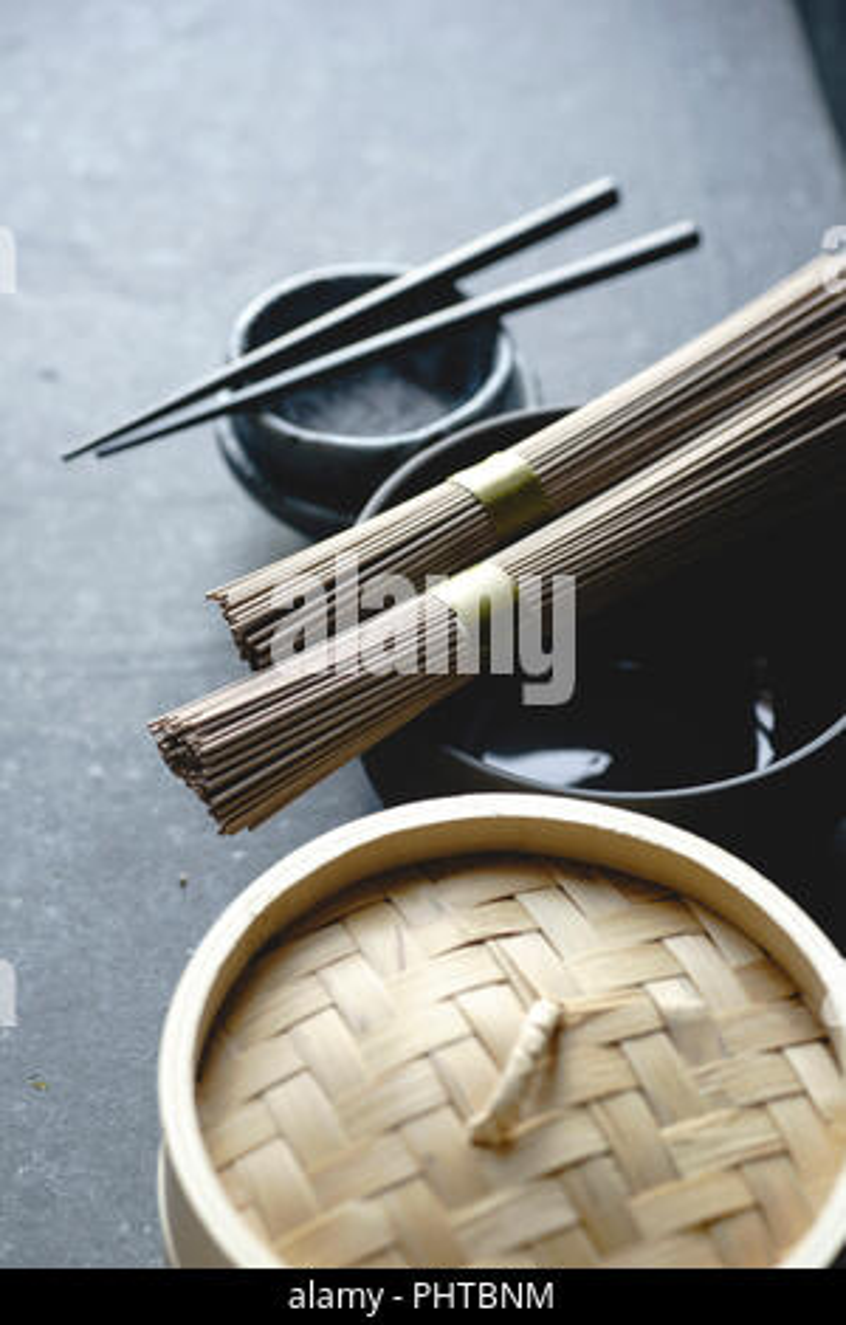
Report the depth value at the black ceramic bowl at x=362, y=401. A rough figure will do.
about 85 centimeters

In the real world, how long is the black bowl rim at x=362, y=441? A rough figure will do.
about 9 centimeters

Is the black ceramic bowl at x=362, y=401 more than 5 centimeters in width?
yes

I'd like the real length of the black chopstick at x=435, y=328, please. A rough figure will do.
about 21 centimeters

I want to know how far the black chopstick at x=435, y=328 is from the camera. A rough figure will do.
about 80 centimeters

Please compute the straight-line distance between the black chopstick at x=435, y=328 and the black ceramic bowl at x=362, y=401. A rough figure will do.
about 7 centimeters

